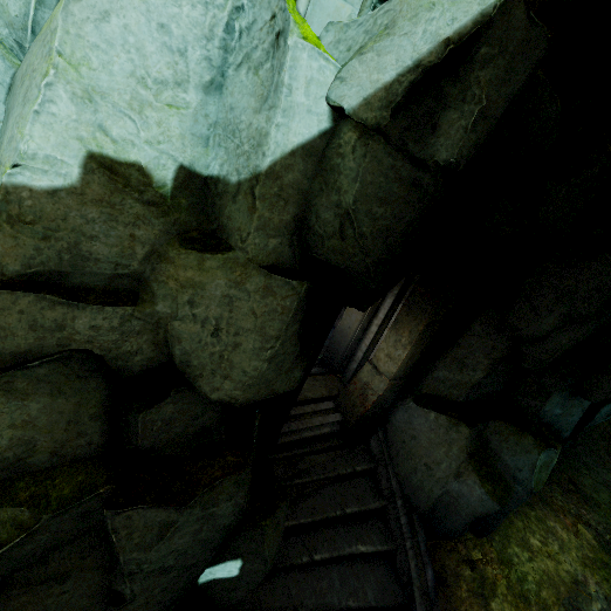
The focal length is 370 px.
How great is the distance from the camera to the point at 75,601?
389cm

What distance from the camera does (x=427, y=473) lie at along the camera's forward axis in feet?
23.9

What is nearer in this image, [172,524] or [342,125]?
[342,125]

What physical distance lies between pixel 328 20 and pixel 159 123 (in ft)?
4.94

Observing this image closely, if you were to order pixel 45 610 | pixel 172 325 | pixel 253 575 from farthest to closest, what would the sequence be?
pixel 253 575
pixel 45 610
pixel 172 325

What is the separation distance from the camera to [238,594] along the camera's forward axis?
5498 millimetres

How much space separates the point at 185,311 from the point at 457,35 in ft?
9.37

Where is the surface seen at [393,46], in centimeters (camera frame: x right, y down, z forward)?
(61, -178, 244)

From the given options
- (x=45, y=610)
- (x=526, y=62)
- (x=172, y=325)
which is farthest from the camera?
(x=45, y=610)

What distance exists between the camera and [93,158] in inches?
104

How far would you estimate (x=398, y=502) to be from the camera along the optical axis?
24.2 ft

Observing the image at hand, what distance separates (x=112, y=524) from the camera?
11.7 feet

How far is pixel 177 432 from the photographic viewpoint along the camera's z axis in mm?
3947

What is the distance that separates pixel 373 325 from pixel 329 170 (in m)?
5.35

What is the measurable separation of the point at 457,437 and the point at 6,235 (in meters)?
7.27

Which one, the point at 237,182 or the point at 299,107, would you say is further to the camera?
the point at 237,182

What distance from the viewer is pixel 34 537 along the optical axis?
3.26 metres

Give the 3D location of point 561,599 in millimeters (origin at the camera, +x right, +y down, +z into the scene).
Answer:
(4957, 5660, 7265)

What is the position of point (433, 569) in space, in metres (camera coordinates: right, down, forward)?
(2.44, 4.95, 7.20)

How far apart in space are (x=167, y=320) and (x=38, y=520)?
1.80 metres

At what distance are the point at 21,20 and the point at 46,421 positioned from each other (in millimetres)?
3286

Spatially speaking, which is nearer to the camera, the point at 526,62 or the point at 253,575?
the point at 526,62

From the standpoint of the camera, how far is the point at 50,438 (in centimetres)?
328
